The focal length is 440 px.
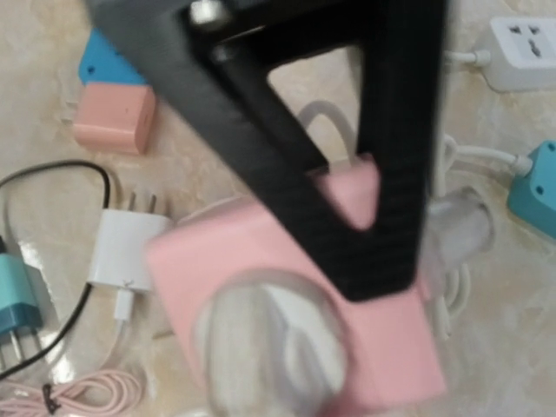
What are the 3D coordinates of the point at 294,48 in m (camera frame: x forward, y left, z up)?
(0.146, -0.007, 0.055)

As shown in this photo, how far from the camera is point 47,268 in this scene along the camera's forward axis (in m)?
0.254

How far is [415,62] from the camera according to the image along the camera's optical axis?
2.76 inches

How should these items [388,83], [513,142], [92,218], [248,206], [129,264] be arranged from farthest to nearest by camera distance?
[513,142], [92,218], [129,264], [248,206], [388,83]

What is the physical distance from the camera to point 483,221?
0.391ft

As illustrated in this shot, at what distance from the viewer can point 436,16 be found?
66 mm

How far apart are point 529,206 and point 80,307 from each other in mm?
289

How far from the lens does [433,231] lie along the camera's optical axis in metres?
0.112

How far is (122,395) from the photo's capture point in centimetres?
23.1

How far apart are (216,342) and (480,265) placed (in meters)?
0.238

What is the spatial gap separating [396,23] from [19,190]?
277 millimetres

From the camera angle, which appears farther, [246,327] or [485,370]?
[485,370]

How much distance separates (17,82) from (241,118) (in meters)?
0.298

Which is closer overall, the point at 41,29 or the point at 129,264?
the point at 129,264

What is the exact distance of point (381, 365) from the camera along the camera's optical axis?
0.317 feet

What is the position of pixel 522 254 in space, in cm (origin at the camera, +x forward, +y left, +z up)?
(27.4, -16.7, -3.0)

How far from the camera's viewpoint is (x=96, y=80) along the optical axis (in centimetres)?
28.1

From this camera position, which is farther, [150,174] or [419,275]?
[150,174]

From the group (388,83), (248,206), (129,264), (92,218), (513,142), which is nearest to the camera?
(388,83)

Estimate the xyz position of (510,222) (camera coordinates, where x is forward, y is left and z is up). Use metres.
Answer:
(0.280, -0.161, -0.009)

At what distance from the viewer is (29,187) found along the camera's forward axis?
0.888 ft

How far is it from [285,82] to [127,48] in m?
0.247

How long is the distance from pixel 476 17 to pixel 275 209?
34.7 centimetres
